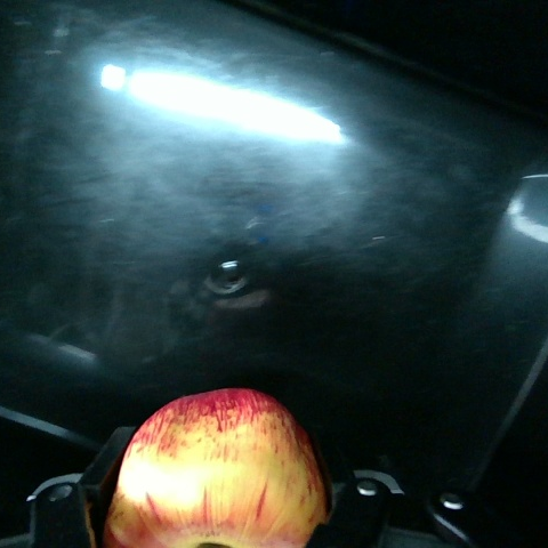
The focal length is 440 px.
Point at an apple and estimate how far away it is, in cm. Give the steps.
Position in the image: (220, 473)
Edge pixels: (121, 468), (320, 468)
Apparent size = 320 − 121 = 199 px
True size ≈ 5.7 cm
Distance from the camera = focal length × true size / apparent size = 440 × 5.7 / 199 = 12.6 cm
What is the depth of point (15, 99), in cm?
19.2
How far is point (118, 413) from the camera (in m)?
0.217
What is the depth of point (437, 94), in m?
0.185
